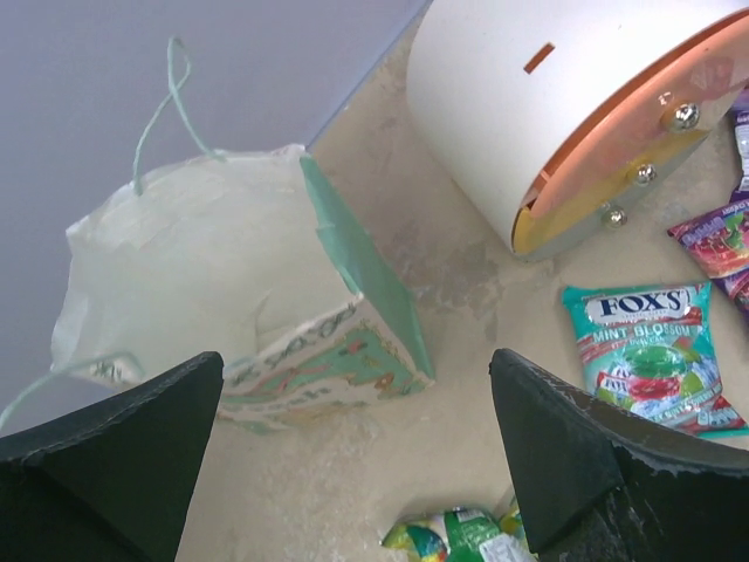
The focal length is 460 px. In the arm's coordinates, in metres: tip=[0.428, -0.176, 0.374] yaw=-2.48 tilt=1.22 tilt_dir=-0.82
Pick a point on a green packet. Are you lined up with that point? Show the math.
Green packet: pixel (461, 533)
Going straight down, the gripper lands at: (449, 432)
Offset right in the picture ≈ 0.009 m
Offset up in the picture ≈ -0.086 m
Picture right, in the arm's axes = (cos(yaw), sin(yaw)) = (cos(-2.48), sin(-2.48)) = (-0.789, -0.614)
Picture up, in the arm's axes = (-sin(yaw), cos(yaw)) = (0.614, -0.789)
Move = offset right × picture right + offset up × picture up = 0.009 × (-0.789, -0.614) + (-0.086) × (0.614, -0.789) = (-0.060, 0.062) m
New position = tip + move = (0.428, -0.176) + (-0.060, 0.062) = (0.368, -0.114) m
Length of the move = √((-0.060)² + 0.062²) = 0.086 m
Lined up (within 0.02 m)? 0.086 ≥ 0.02, so no
